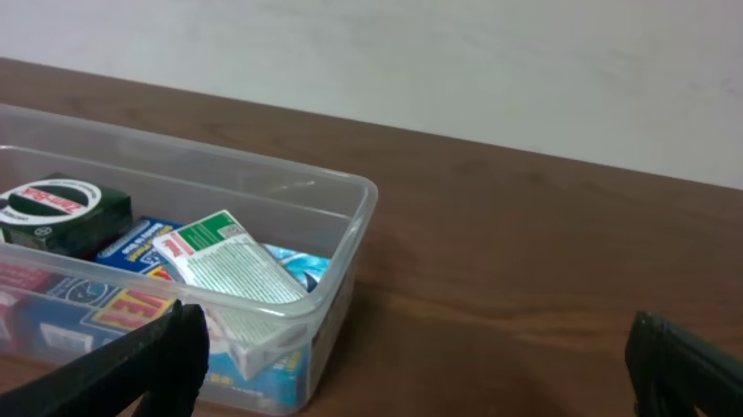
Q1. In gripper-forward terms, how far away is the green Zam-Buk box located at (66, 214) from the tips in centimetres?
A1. 16.5

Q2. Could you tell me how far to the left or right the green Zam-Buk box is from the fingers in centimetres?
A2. 22.5 left

